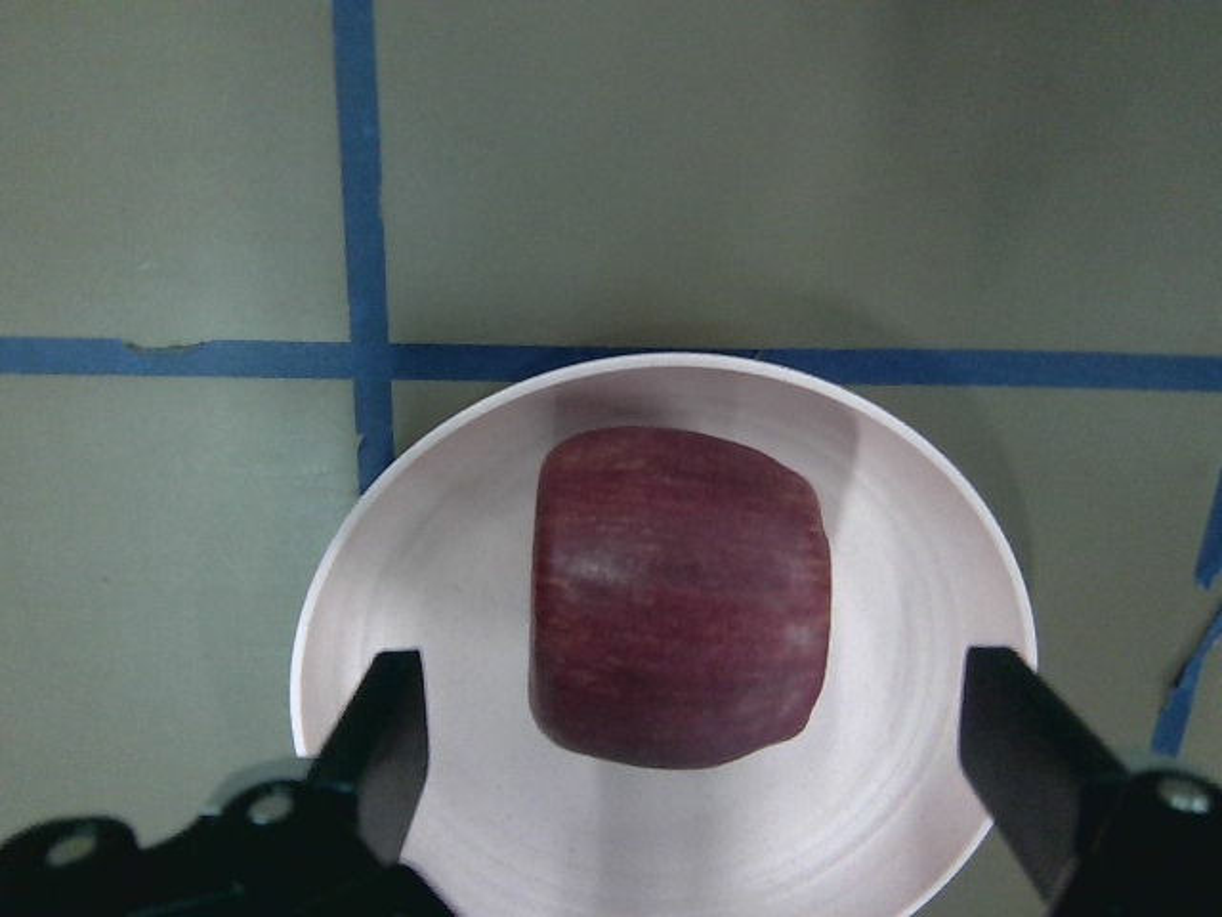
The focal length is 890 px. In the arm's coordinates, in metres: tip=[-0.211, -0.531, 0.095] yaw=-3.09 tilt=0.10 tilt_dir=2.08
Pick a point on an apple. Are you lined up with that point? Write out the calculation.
Apple: pixel (680, 577)
Where the gripper would land: (684, 638)
Offset right in the image ≈ 0.000 m
Offset up in the image ≈ 0.010 m
Image right, in the arm's axes = (cos(yaw), sin(yaw)) = (cos(-3.09), sin(-3.09)) = (-0.999, -0.052)
Image up, in the arm's axes = (-sin(yaw), cos(yaw)) = (0.052, -0.999)
Move = offset right × image right + offset up × image up = 0.000 × (-0.999, -0.052) + 0.010 × (0.052, -0.999) = (0.001, -0.010) m
Target = tip + move = (-0.211, -0.531) + (0.001, -0.010) = (-0.210, -0.541) m
Distance to move = √(0.001² + (-0.010)²) = 0.010 m
Lined up (within 0.02 m)? 0.010 < 0.02, so yes
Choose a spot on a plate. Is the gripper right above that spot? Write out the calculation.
Plate: pixel (850, 820)
Where the gripper would land: (684, 638)
Offset right in the image ≈ 0.058 m
Offset up in the image ≈ -0.104 m
Image right, in the arm's axes = (cos(yaw), sin(yaw)) = (cos(-3.09), sin(-3.09)) = (-0.999, -0.052)
Image up, in the arm's axes = (-sin(yaw), cos(yaw)) = (0.052, -0.999)
Move = offset right × image right + offset up × image up = 0.058 × (-0.999, -0.052) + (-0.104) × (0.052, -0.999) = (-0.063, 0.101) m
Target = tip + move = (-0.211, -0.531) + (-0.063, 0.101) = (-0.274, -0.430) m
Distance to move = √((-0.063)² + 0.101²) = 0.119 m
Lined up (within 0.02 m)? 0.119 ≥ 0.02, so no
